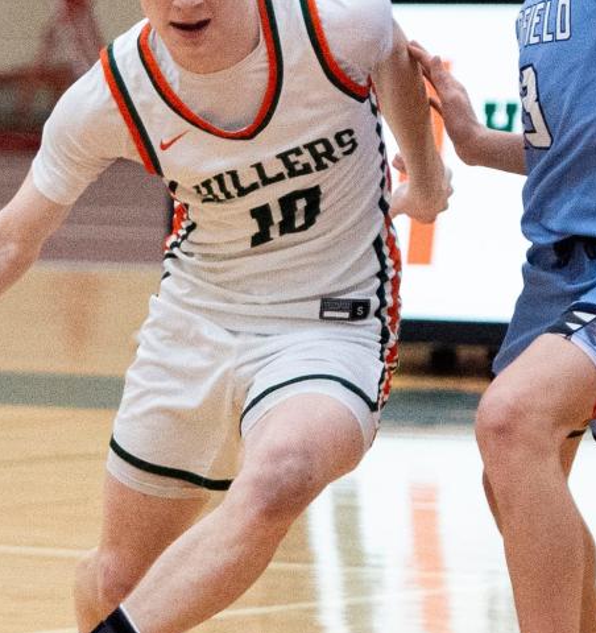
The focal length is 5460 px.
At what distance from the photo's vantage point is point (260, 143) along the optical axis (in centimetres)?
872

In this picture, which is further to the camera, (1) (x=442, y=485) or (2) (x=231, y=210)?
(1) (x=442, y=485)

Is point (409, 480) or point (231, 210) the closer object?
point (231, 210)

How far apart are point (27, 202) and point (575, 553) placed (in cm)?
136

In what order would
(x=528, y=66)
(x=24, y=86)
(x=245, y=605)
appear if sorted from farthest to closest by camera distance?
(x=24, y=86) → (x=245, y=605) → (x=528, y=66)

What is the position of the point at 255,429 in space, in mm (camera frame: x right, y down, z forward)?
(-66, 174, 8451)

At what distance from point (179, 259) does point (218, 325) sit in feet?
0.89

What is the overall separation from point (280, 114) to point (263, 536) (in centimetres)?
85

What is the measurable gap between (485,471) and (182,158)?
93cm

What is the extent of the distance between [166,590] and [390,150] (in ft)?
30.3

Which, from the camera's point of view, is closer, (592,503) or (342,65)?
(342,65)

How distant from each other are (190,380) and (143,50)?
537 millimetres

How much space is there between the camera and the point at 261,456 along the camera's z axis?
8.26 m

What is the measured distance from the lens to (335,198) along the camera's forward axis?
8.86 metres

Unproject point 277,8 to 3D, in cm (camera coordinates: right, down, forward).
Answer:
(-3, -50, 884)

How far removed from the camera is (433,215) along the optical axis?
932 centimetres

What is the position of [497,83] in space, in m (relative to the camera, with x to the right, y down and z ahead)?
(0.65, -0.76, 17.74)

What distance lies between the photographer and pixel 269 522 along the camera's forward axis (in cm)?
817

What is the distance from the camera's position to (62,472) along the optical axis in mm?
14823

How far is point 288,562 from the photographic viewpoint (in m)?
12.5

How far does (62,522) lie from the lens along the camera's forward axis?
44.0 feet

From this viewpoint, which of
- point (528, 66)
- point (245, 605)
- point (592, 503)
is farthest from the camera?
point (592, 503)

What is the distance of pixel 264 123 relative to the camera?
343 inches
